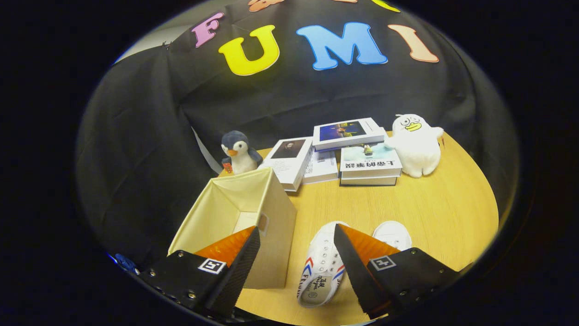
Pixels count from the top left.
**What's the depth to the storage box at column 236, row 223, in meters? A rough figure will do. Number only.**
0.42

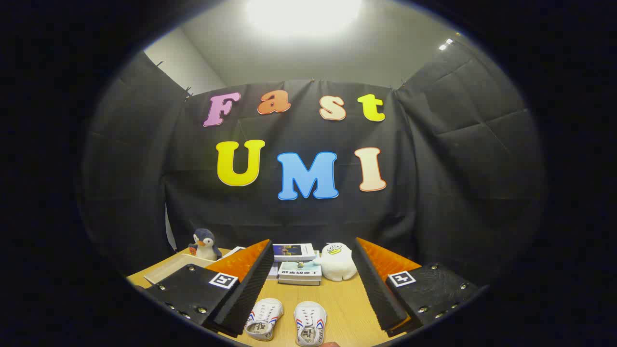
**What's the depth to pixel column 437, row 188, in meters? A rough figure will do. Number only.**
0.71

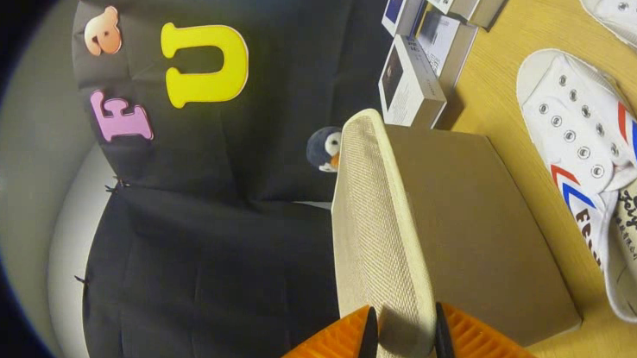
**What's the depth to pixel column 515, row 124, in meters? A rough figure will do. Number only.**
0.24

